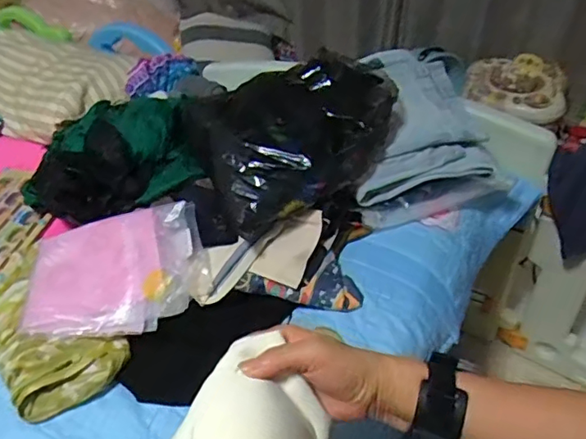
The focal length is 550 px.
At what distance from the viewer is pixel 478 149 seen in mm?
897

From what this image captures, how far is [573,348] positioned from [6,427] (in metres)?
1.094

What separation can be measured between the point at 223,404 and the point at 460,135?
2.022ft

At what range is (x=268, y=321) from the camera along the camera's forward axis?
2.357ft

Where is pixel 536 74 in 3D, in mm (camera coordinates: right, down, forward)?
(802, -482, 1863)

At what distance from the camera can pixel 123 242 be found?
72.0 cm

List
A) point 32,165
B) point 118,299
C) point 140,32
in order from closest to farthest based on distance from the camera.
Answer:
point 118,299 → point 32,165 → point 140,32

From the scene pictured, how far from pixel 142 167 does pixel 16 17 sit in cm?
93.4

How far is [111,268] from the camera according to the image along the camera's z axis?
0.709 meters

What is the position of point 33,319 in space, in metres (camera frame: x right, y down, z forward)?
(-0.326, 0.126, 0.682)

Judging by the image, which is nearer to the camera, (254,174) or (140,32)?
(254,174)

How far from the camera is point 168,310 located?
0.686 meters

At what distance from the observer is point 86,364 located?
0.668 m

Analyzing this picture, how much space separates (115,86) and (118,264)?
0.432 metres

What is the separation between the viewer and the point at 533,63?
1890 millimetres

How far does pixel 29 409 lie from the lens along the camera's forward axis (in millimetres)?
635

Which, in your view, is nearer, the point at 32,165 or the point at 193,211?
the point at 193,211

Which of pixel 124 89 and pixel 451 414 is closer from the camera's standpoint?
pixel 451 414

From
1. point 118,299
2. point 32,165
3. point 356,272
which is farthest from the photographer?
point 32,165

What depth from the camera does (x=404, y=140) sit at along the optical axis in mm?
832

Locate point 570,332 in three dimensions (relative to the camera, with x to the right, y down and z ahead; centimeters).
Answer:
(58.5, 23.8, 122.0)

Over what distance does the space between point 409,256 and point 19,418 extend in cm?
53.8

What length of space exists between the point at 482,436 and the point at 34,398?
492 millimetres
